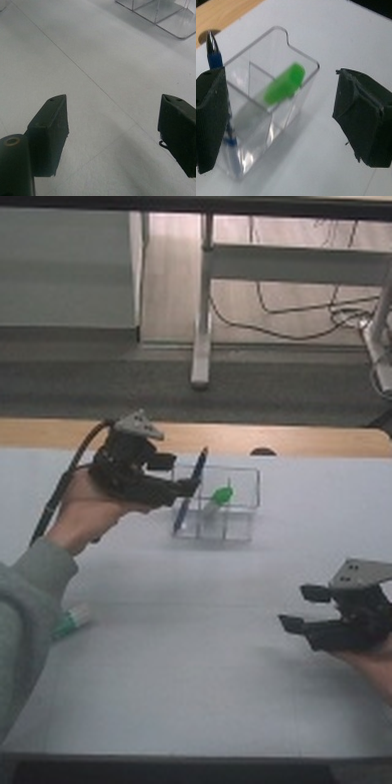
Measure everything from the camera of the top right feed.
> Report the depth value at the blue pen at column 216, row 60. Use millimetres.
163 millimetres
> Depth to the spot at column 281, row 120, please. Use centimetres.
22.4 centimetres
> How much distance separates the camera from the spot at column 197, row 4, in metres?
1.384 metres
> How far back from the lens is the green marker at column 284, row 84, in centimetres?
17.9 centimetres
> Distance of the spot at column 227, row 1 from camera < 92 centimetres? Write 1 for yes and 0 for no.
1
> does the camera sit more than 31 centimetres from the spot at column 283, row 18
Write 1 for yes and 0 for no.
1
